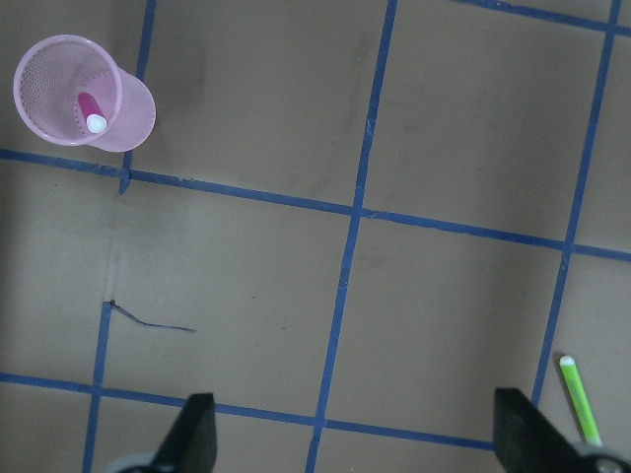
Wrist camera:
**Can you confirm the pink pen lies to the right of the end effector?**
No

